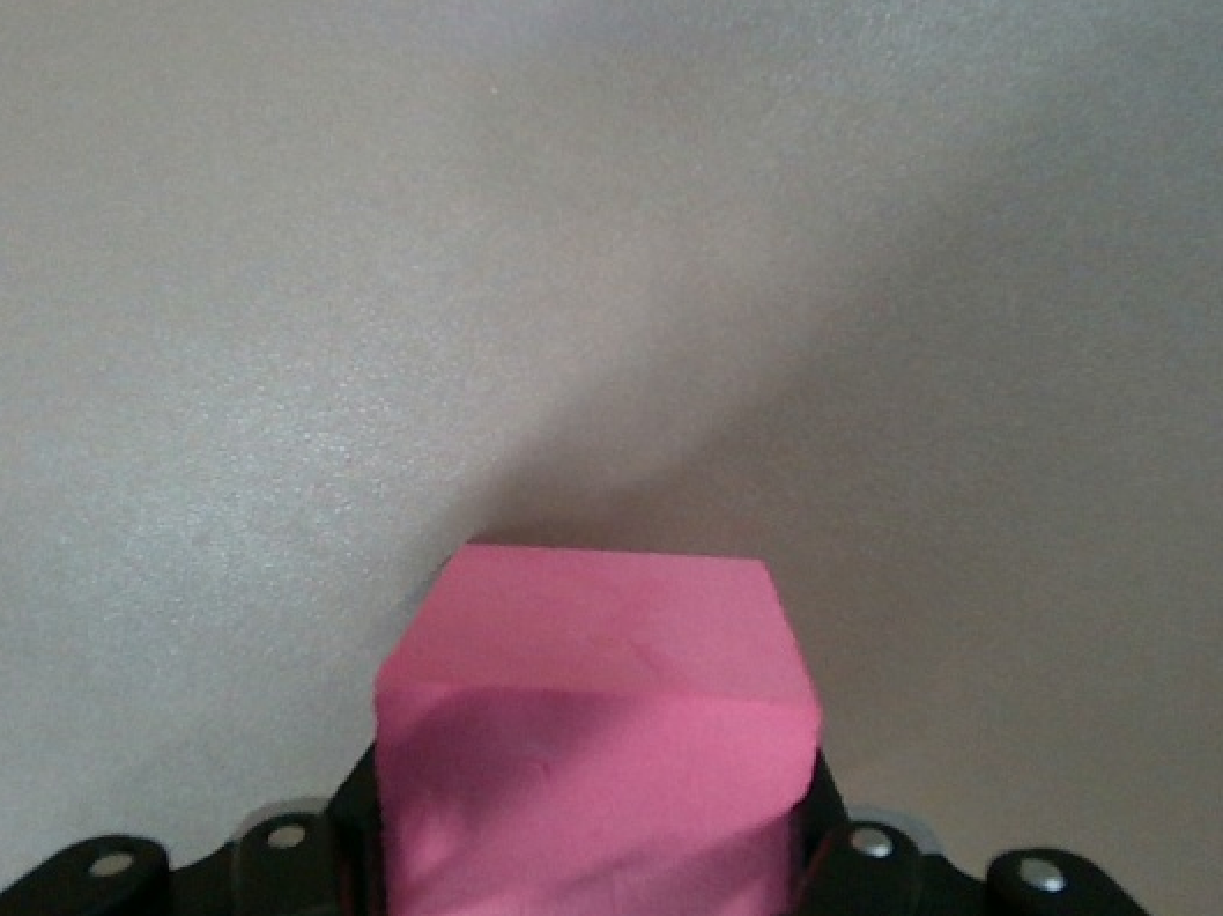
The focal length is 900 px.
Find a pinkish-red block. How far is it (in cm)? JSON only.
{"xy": [599, 715], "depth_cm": 11.8}
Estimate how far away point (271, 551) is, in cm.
17.6
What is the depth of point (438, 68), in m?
0.158
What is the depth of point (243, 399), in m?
0.170
